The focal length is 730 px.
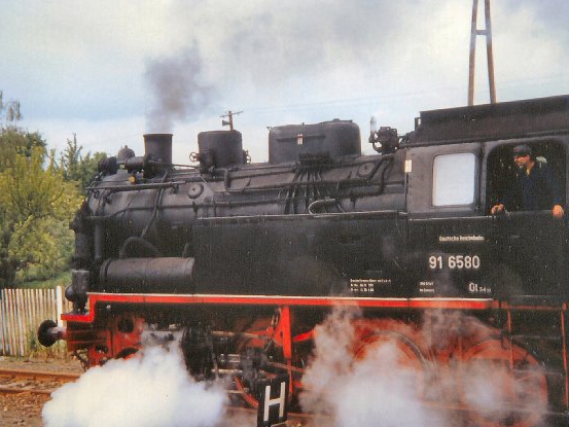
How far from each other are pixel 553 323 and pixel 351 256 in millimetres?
2101

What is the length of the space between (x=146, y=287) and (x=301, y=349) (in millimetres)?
2434

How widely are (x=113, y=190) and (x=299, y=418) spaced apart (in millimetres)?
4551

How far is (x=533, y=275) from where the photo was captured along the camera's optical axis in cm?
673

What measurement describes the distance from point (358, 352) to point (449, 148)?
242cm

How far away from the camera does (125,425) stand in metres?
8.45

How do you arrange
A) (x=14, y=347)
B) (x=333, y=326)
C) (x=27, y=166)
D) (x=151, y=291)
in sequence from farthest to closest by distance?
1. (x=27, y=166)
2. (x=14, y=347)
3. (x=151, y=291)
4. (x=333, y=326)

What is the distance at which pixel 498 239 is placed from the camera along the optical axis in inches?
271

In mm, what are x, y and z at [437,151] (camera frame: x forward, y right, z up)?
(7295, 1544, 621)

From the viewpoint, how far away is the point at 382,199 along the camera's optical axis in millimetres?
8271

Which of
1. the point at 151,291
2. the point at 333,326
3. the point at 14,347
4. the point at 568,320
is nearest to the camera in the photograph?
the point at 568,320

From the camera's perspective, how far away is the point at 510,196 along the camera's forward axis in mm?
7139

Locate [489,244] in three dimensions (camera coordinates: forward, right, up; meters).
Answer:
(6.91, 1.95, -0.29)

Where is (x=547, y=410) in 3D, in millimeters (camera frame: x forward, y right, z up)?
(6817, 2470, -1843)

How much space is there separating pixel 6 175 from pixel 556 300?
16756 millimetres

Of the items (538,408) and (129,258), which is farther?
(129,258)

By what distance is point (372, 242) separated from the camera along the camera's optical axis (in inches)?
299

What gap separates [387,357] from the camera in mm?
7750

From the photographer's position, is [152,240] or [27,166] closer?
[152,240]

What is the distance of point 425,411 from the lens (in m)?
7.58

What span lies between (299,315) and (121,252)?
333 cm

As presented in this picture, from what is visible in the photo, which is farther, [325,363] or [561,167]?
[325,363]

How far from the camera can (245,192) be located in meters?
9.64
